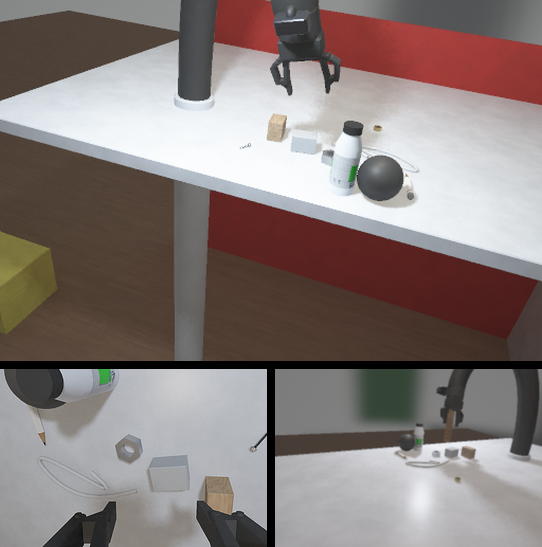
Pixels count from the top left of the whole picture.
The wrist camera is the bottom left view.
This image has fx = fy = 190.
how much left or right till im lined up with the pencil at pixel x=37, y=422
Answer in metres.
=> Something like 0.165 metres to the left.
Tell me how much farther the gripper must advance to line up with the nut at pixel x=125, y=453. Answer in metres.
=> About 0.127 metres, forward only.
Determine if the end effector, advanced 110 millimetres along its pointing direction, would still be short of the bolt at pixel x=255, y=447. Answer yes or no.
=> No
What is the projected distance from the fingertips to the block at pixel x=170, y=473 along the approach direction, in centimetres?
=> 9.0 centimetres along the approach axis.
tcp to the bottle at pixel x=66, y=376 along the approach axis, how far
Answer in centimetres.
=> Still 1.7 centimetres.
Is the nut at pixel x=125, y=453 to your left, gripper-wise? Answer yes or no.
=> Yes
